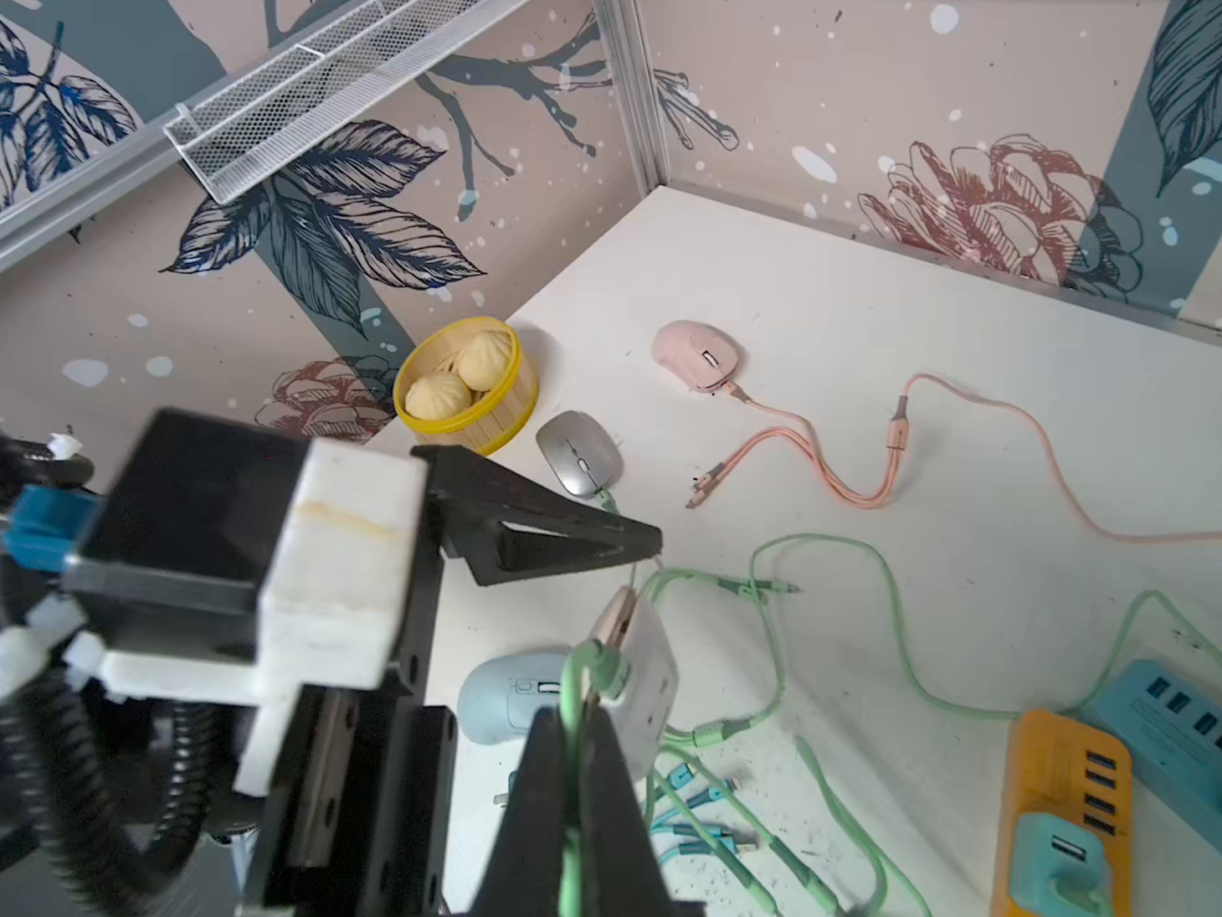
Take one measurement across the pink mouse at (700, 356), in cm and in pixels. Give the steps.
Physical size ≈ 9.3 cm
Opposite edges: (663, 326), (728, 379)
Size in pixels = sqrt((728 - 663)^2 + (379 - 326)^2) = 84 px
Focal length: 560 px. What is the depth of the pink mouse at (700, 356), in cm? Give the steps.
Depth = focal length * physical size / size in pixels = 560 * 9.3 / 84 = 62.0 cm
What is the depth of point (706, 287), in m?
0.698
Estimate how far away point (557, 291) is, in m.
0.792
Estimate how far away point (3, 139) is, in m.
0.475
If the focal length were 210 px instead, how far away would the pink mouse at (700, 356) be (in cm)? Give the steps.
Depth = focal length * physical size / size in pixels = 210 * 9.3 / 84 = 23.3 cm
